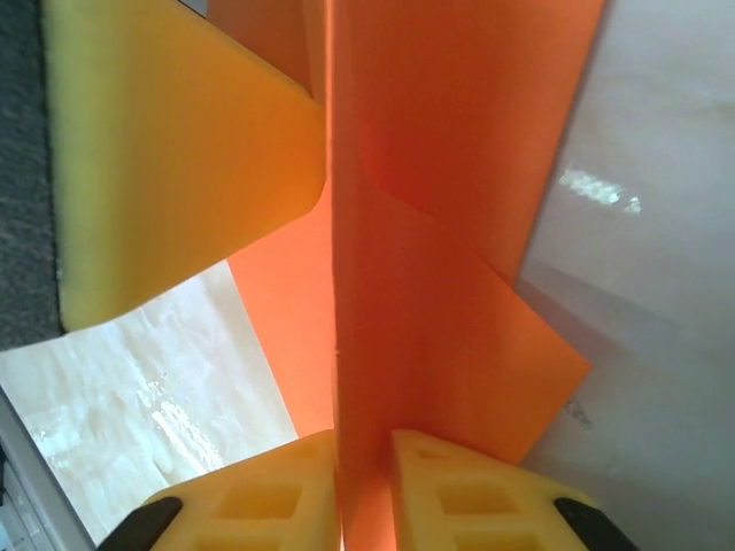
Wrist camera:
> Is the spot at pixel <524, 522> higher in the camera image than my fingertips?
No.
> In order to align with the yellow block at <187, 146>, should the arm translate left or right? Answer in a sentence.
To line up with the yellow block at <187, 146>, the gripper must shift left.
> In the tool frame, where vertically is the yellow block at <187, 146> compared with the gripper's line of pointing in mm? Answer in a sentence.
Aligning the fingers with the yellow block at <187, 146>, as seen in the wrist camera, takes a vertical move of 64 millimeters up.
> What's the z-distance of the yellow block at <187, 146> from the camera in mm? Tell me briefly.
The yellow block at <187, 146> sits 48 millimeters from the camera.
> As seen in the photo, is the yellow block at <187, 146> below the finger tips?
No.
